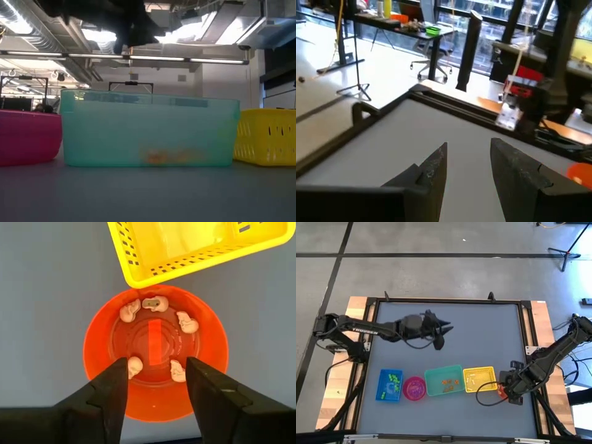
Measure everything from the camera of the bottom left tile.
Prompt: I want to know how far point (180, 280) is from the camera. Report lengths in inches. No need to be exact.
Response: 8 inches

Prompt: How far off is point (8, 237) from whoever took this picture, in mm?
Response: 185 millimeters

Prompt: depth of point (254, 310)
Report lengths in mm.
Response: 196 millimeters

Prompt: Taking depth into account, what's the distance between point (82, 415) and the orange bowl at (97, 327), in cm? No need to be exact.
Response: 13 centimeters

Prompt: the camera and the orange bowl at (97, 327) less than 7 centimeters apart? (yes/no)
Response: no

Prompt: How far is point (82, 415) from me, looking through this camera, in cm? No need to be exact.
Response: 4 centimeters

